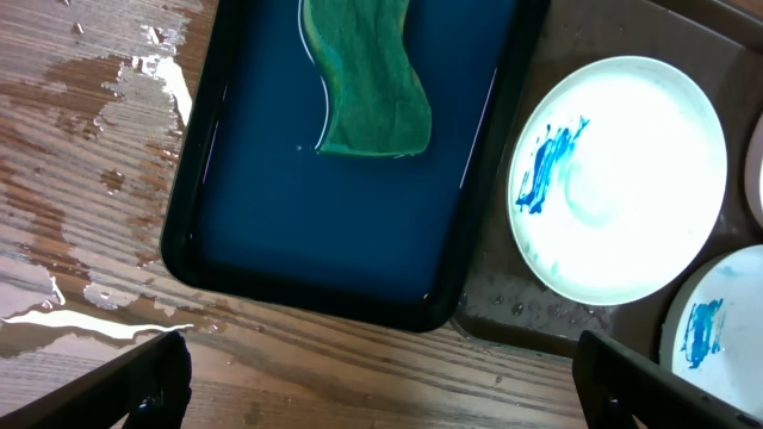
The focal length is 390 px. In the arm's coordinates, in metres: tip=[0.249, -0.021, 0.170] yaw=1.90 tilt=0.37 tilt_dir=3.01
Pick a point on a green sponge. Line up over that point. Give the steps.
Green sponge: pixel (379, 111)
Where the gripper would land: (336, 231)
Offset right in the image ≈ 0.025 m
Offset up in the image ≈ 0.079 m
Image right, in the arm's axes = (cos(yaw), sin(yaw)) = (cos(1.90), sin(1.90)) = (-0.323, 0.946)
Image up, in the arm's axes = (-sin(yaw), cos(yaw)) = (-0.946, -0.323)
Move = offset right × image right + offset up × image up = 0.025 × (-0.323, 0.946) + 0.079 × (-0.946, -0.323) = (-0.083, -0.002) m
Target = tip + move = (0.249, -0.021) + (-0.083, -0.002) = (0.166, -0.023) m
Length of the move = √((-0.083)² + (-0.002)²) = 0.083 m
Lined up already (within 0.02 m)? 0.083 ≥ 0.02, so no
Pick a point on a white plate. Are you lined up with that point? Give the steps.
White plate: pixel (615, 188)
Where the gripper would land: (336, 231)
Offset right in the image ≈ 0.221 m
Offset up in the image ≈ 0.030 m
Image right, in the arm's axes = (cos(yaw), sin(yaw)) = (cos(1.90), sin(1.90)) = (-0.323, 0.946)
Image up, in the arm's axes = (-sin(yaw), cos(yaw)) = (-0.946, -0.323)
Move = offset right × image right + offset up × image up = 0.221 × (-0.323, 0.946) + 0.030 × (-0.946, -0.323) = (-0.100, 0.199) m
Target = tip + move = (0.249, -0.021) + (-0.100, 0.199) = (0.149, 0.178) m
Length of the move = √((-0.100)² + 0.199²) = 0.223 m
Lined up (within 0.02 m)? 0.223 ≥ 0.02, so no
